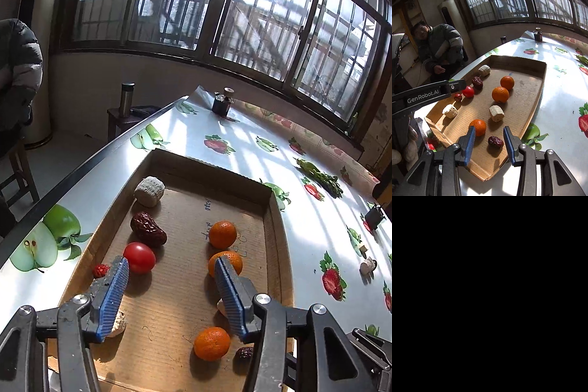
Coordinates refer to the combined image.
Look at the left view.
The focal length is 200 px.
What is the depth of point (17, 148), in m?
0.755
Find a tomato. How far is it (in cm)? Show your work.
Location: (139, 257)
Edges: (132, 242), (147, 273)
Apparent size = sqrt((147 - 132)^2 + (273 - 242)^2) = 34 px
True size: about 3.3 cm
Distance = focal length * true size / apparent size = 200 * 3.3 / 34 = 19.4 cm
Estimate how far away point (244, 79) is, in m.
1.006
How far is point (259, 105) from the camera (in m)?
1.081
